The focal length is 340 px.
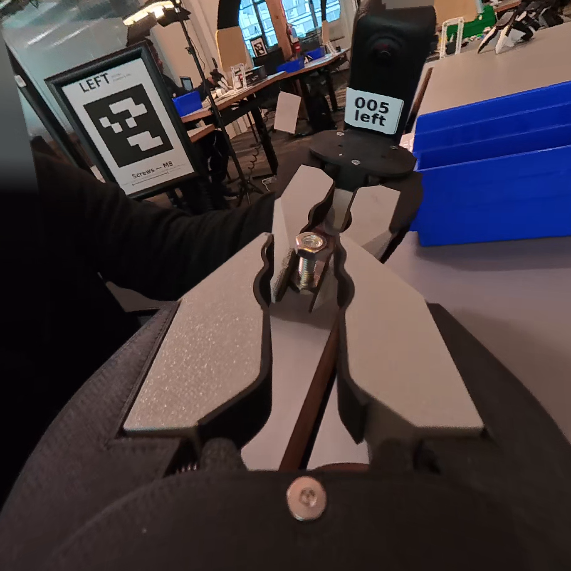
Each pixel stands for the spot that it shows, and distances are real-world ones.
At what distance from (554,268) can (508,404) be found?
0.319 meters

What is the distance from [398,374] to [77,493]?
6.1 centimetres

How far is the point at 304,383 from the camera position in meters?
0.303

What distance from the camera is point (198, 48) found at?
4659 millimetres

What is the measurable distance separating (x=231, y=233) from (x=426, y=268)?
0.229 m

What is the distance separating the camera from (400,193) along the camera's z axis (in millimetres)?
199

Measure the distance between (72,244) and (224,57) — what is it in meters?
2.343

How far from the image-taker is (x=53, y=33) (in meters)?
3.700

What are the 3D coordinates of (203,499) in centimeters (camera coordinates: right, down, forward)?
(-1.2, 3.1, 5.2)

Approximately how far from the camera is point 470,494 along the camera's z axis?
5.0 centimetres

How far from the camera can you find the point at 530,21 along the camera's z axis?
4.477 feet

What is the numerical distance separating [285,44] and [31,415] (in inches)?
209.94

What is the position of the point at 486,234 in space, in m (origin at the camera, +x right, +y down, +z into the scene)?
(0.223, -0.057, 0.354)

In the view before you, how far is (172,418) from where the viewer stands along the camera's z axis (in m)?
0.067

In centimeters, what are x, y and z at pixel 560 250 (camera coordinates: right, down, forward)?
(27.7, -3.6, 31.7)

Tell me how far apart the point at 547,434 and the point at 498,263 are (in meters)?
0.326

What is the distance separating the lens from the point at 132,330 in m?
0.540

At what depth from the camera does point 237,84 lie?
2.458 meters
